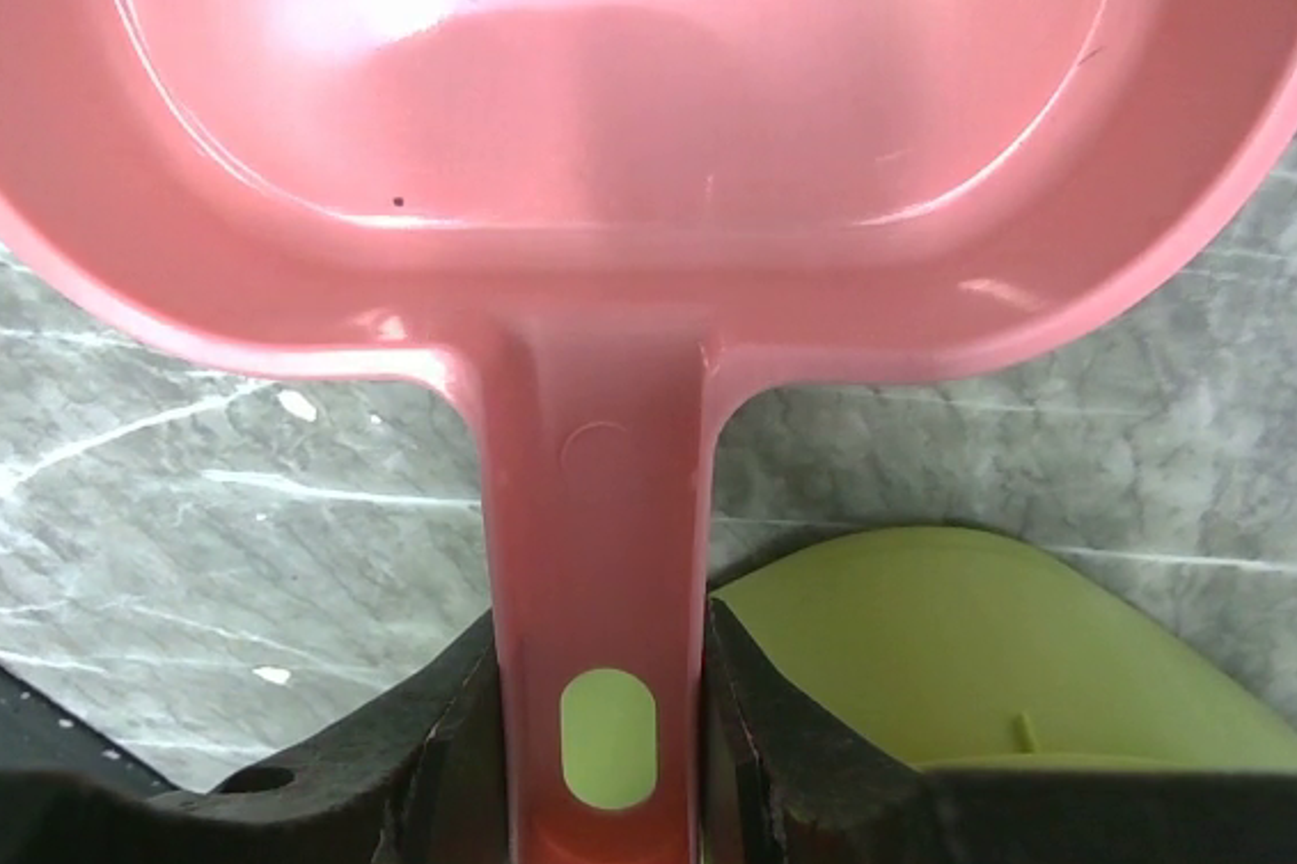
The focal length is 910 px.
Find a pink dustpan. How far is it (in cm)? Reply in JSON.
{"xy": [594, 198], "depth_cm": 11.6}
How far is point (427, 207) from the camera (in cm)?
11.8
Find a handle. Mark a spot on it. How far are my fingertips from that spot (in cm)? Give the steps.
Where the fingertips would meet: at (612, 616), depth ≈ 14.9 cm
Handle: at (590, 415), depth ≈ 10.3 cm
Forward = object depth − fingertip depth = 10.3 − 14.9 = -4.6 cm
Right of the fingertips ≈ -0.1 cm
Down from the fingertips ≈ -2.8 cm
Total distance = √(forward² + right² + down²) = √((-4.6)² + (-0.1)² + (-2.8)²) = 5.4 cm
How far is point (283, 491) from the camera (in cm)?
20.0
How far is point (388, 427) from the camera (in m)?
0.185
